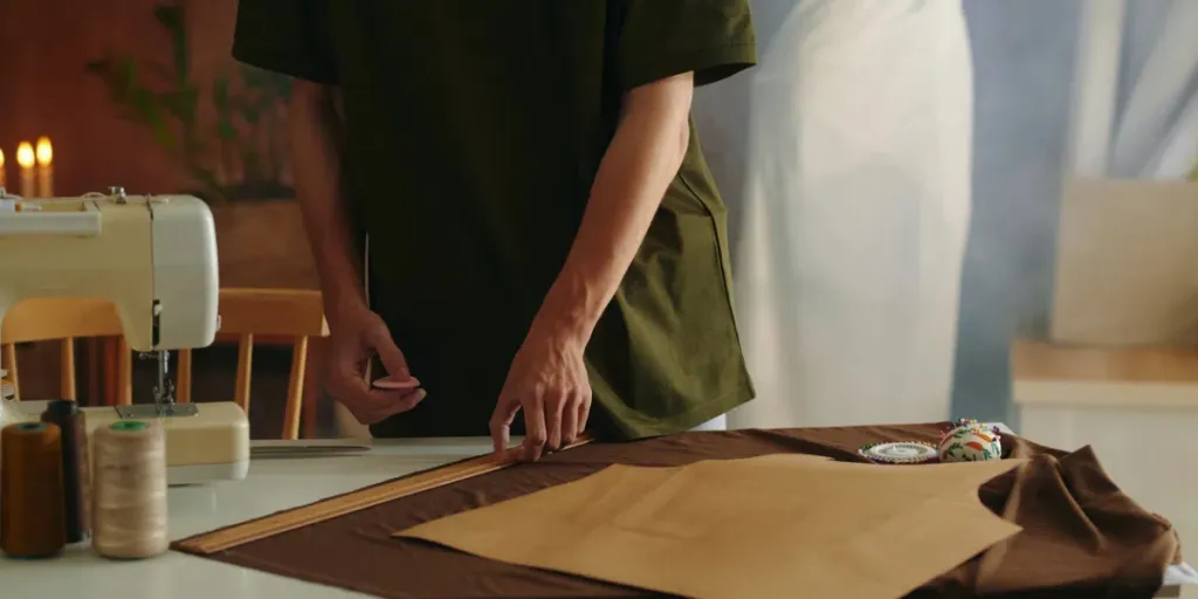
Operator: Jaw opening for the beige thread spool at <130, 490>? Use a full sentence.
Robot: The width of the beige thread spool at <130, 490> is 0.2 feet.
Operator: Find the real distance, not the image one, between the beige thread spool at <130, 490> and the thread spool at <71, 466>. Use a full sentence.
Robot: The vector from the beige thread spool at <130, 490> to the thread spool at <71, 466> has a length of 0.2 feet.
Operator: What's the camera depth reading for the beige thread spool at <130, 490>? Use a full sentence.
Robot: The range from the camera to the beige thread spool at <130, 490> is 5.0 feet.
